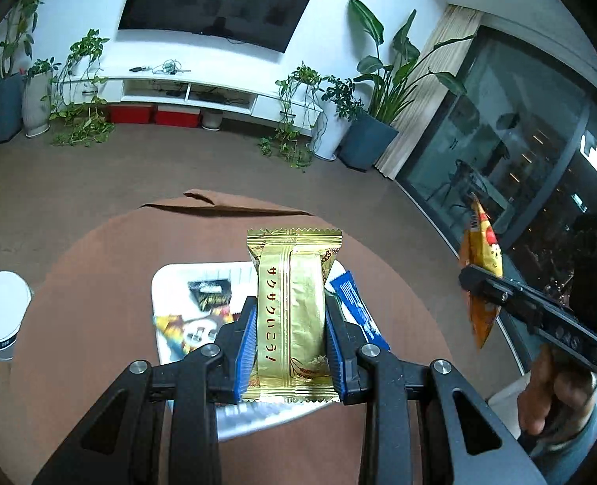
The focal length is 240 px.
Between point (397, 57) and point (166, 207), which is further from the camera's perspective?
point (397, 57)

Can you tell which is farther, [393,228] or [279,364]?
[393,228]

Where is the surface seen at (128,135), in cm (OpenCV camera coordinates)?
(-113.6, -71.6, 120.4)

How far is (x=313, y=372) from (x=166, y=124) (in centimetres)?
191.0

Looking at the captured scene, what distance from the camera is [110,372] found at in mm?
162

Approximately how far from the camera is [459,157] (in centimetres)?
214.4

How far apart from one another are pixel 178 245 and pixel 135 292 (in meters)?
0.095

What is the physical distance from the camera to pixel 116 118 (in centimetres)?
120.7

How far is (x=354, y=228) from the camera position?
4.808ft

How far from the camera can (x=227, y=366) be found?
0.228 feet

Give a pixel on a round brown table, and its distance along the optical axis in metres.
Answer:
(101, 266), 0.231 metres

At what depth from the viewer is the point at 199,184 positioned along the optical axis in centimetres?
116.3

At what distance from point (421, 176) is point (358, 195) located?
1.203 m

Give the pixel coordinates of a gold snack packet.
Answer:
[292,305]

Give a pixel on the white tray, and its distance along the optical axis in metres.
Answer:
[168, 278], 0.257 metres

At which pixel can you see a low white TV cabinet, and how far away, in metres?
(187, 93), 1.292 metres

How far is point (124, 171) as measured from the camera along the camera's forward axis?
39.07 inches

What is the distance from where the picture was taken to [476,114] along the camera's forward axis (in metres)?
1.857

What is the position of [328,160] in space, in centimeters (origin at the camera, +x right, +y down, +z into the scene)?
(26.9, -74.2, 208.0)

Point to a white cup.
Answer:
(0, 309)

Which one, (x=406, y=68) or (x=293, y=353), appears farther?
(x=406, y=68)

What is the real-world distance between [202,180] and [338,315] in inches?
49.59
